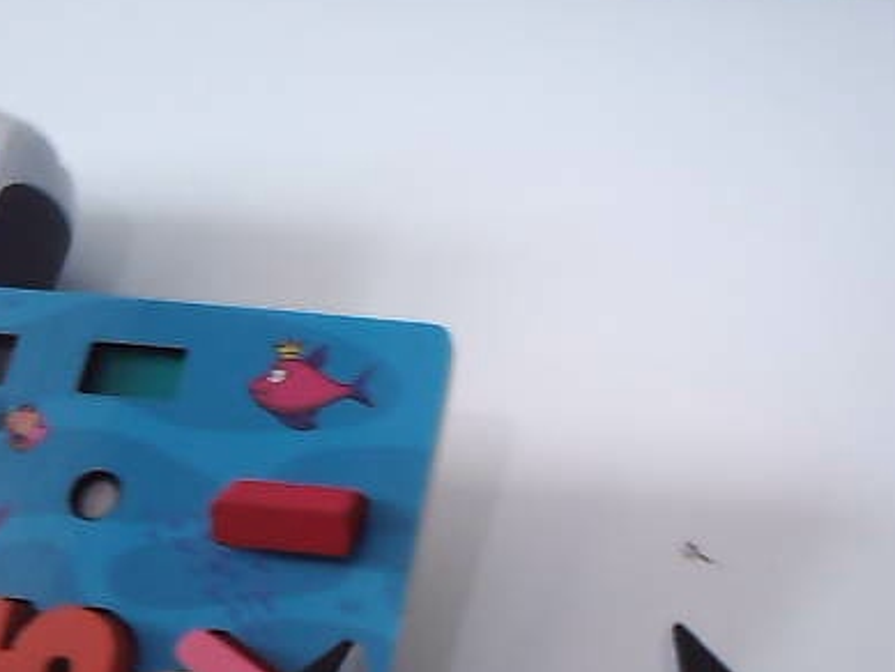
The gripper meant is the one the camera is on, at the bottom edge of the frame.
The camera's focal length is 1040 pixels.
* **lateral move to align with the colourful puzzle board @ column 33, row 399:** Left 12 centimetres.
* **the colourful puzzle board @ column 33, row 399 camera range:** 26 centimetres.
